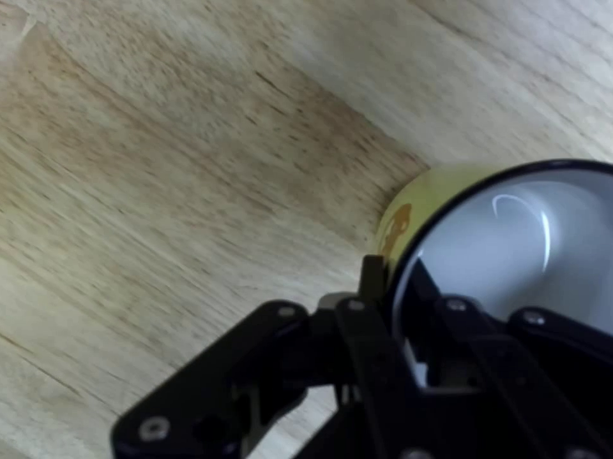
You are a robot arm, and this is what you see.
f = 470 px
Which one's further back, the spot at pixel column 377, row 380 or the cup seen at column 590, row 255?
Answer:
The cup seen at column 590, row 255
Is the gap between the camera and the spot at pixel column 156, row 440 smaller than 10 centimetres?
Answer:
Yes
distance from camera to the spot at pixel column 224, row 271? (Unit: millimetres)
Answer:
233 millimetres
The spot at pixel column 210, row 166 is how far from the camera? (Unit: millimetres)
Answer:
223 millimetres
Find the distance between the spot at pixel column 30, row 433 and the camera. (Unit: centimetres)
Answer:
26.0 centimetres
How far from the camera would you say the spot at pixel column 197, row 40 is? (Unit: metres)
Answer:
0.213 metres
